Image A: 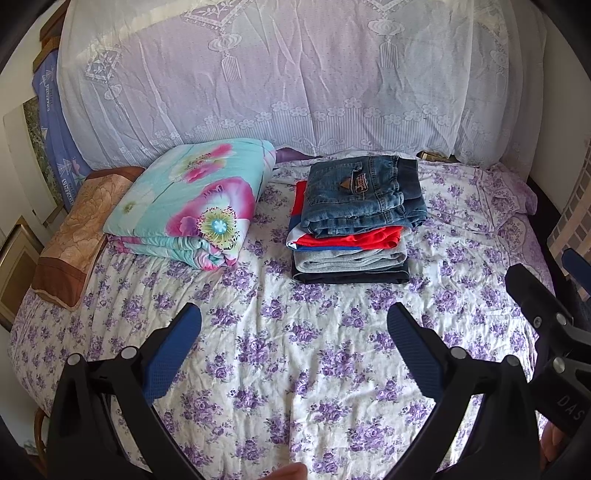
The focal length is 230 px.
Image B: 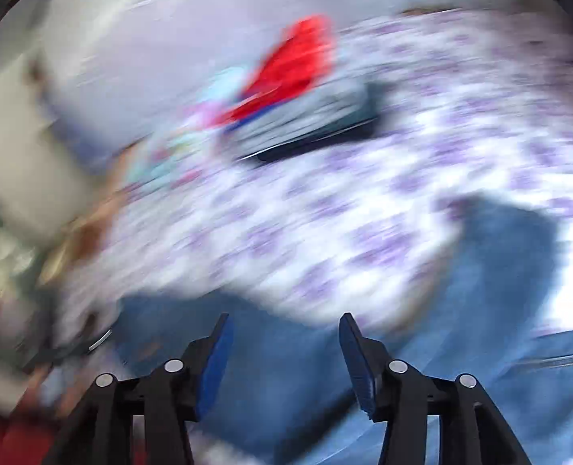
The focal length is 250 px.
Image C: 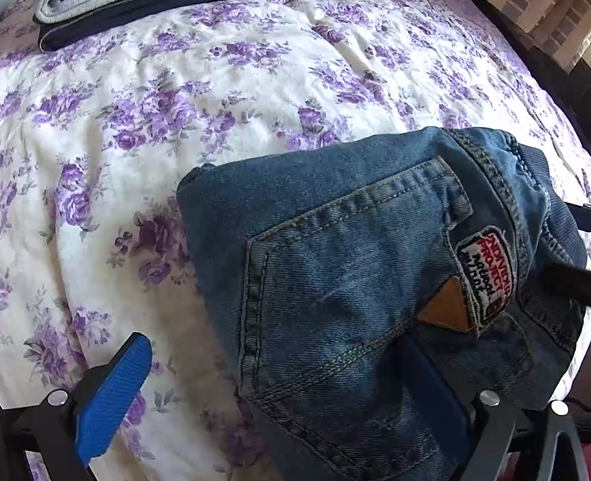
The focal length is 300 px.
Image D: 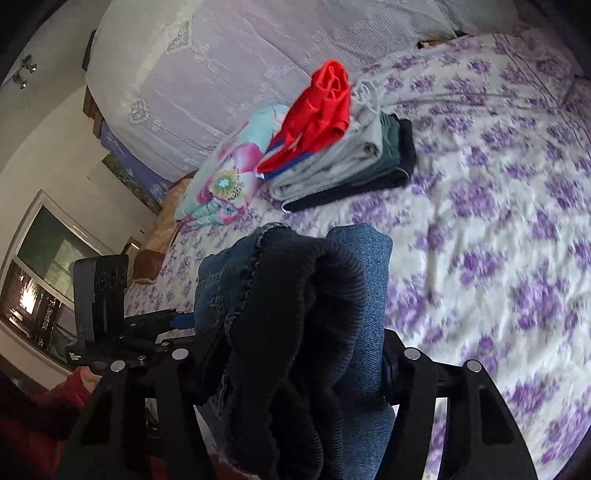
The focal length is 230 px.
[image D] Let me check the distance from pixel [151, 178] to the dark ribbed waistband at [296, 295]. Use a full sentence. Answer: The straight-line distance between pixel [151, 178] and the dark ribbed waistband at [296, 295] is 171.5 centimeters.
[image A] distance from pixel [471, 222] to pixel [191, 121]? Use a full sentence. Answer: From pixel [471, 222] to pixel [191, 121] it is 97.6 centimeters.
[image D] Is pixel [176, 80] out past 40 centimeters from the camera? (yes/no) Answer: yes
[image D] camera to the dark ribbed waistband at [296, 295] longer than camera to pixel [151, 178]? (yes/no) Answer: no
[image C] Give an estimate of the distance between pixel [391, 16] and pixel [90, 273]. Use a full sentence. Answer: Measured in 3D, the distance from pixel [391, 16] to pixel [90, 273] is 47.2 centimeters.
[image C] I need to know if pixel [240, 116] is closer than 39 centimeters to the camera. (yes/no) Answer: yes
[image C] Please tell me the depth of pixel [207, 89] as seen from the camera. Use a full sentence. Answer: Pixel [207, 89] is at a depth of 18.2 centimeters.
